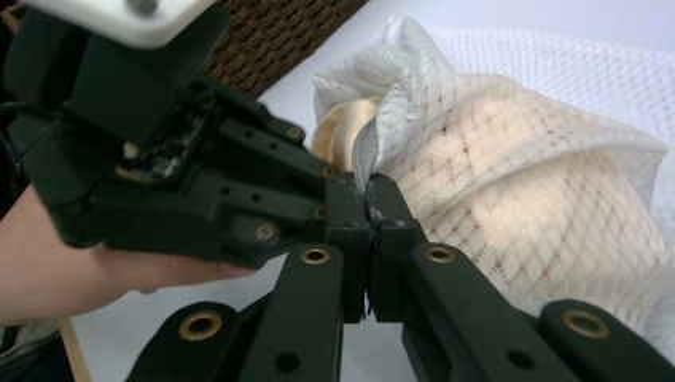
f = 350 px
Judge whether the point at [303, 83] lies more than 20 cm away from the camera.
yes
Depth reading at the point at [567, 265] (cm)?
11.0 cm
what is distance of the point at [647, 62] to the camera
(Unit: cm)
22.7 cm
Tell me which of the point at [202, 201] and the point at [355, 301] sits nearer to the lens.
the point at [355, 301]
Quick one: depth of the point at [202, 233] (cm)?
10.8 cm
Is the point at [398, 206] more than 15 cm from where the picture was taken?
no
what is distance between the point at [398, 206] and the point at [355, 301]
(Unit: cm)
2.6 cm
